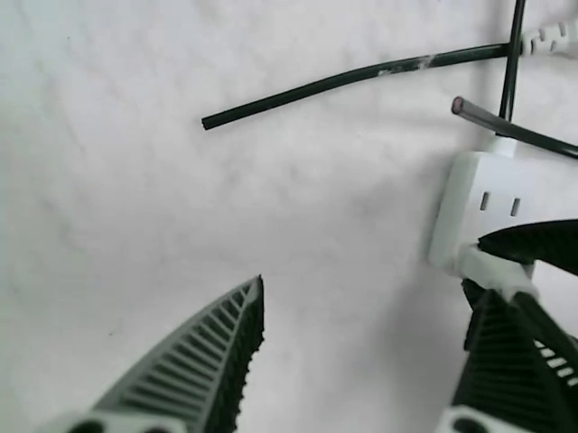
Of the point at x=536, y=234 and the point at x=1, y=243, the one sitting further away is the point at x=1, y=243.
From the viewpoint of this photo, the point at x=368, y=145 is 17.7cm away.
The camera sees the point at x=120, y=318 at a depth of 18.5cm.
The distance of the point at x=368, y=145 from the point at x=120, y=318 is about 13.5cm.
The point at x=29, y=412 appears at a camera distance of 18.9cm.
